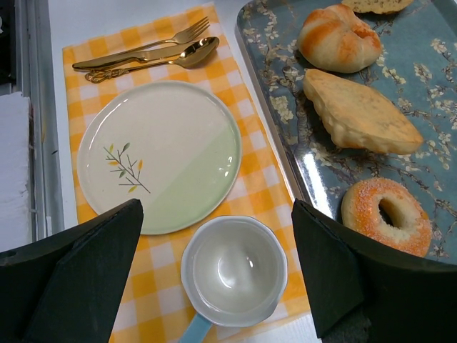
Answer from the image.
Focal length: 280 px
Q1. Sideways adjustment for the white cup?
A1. 1.1 centimetres to the right

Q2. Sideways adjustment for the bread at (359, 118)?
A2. 14.9 centimetres to the right

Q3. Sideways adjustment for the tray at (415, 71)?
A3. 26.2 centimetres to the right

